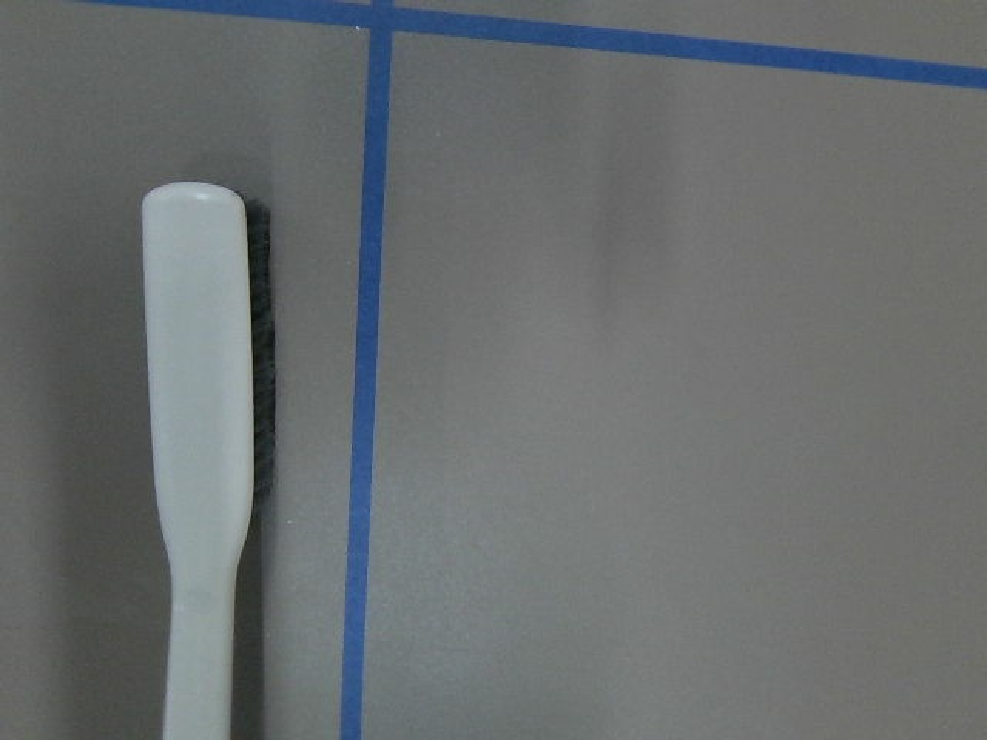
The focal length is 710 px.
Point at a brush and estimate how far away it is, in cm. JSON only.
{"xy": [207, 281], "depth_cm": 28.1}
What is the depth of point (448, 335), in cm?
33.1
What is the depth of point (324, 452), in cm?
33.1
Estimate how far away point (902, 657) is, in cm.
37.1
